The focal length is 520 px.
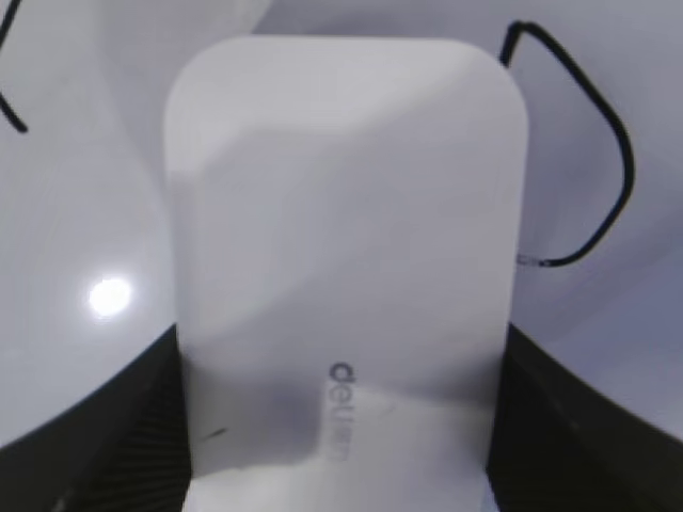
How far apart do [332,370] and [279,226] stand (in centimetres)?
2.9

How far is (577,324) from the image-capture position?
129 mm

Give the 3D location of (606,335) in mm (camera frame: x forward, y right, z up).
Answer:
(130, 65, -24)

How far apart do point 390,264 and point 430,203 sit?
0.01 metres

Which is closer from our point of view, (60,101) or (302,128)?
(302,128)

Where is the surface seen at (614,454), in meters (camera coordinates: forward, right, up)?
(0.067, 0.034, -0.028)

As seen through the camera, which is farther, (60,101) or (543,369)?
(60,101)

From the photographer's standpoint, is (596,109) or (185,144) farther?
(596,109)

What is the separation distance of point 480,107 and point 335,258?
3.5 cm

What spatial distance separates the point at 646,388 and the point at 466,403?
64mm

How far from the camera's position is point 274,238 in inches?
3.58

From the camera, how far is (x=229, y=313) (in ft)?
0.31

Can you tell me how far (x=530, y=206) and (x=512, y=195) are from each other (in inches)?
1.24

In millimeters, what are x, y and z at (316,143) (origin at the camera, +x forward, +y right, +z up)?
(88, -5, 16)

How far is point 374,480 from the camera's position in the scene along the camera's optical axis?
0.338ft

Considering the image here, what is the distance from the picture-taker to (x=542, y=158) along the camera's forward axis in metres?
0.11

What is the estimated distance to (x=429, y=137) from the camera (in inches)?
3.44

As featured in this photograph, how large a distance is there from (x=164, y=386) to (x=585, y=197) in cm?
9.5

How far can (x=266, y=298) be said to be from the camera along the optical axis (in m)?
0.09

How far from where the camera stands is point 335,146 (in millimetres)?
88

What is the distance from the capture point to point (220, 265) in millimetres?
92
